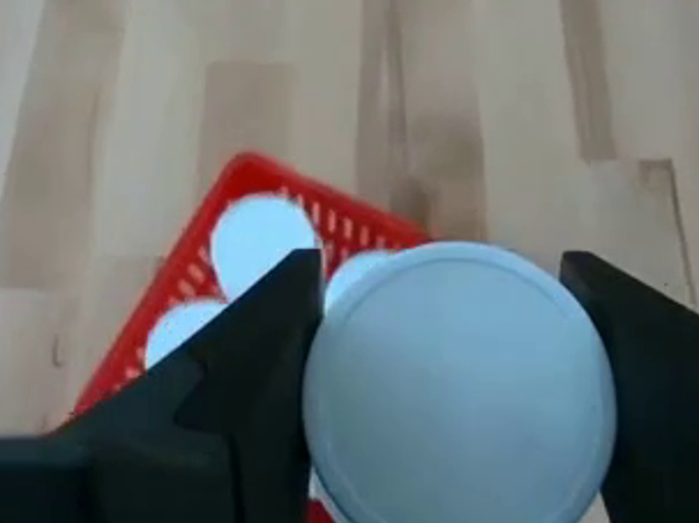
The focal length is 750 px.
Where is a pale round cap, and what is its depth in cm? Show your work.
Position in the image: (457, 388)
Edges: (305, 402), (614, 402)
Span in pixels = 614 - 305 = 309 px
Actual span: about 3.5 cm
Depth = focal length * actual span / span in pixels = 750 * 3.5 / 309 = 8.5 cm
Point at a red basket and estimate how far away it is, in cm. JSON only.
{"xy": [356, 226], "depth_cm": 27.3}
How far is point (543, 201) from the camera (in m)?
0.337
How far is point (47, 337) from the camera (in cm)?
31.1
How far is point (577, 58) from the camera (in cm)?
36.7
